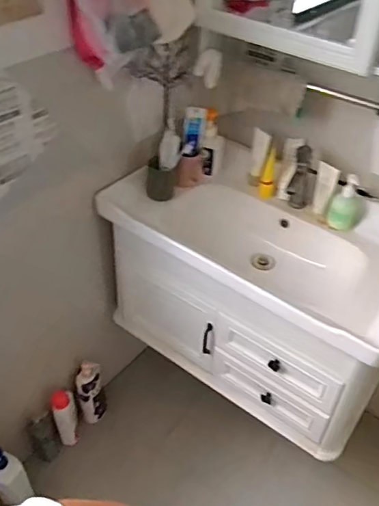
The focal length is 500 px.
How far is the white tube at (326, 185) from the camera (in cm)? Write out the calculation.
Edges: (330, 165), (316, 215)
Physical size: about 14.1 cm
Size in the image = sqrt((330 - 316)^2 + (215 - 165)^2) = 52 px
Distance = focal length * physical size / size in the image = 500 * 14.1 / 52 = 135.6 cm
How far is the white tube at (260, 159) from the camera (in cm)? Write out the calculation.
Edges: (261, 129), (254, 185)
Physical size: about 16.0 cm
Size in the image = sqrt((261 - 254)^2 + (185 - 129)^2) = 56 px
Distance = focal length * physical size / size in the image = 500 * 16.0 / 56 = 142.9 cm
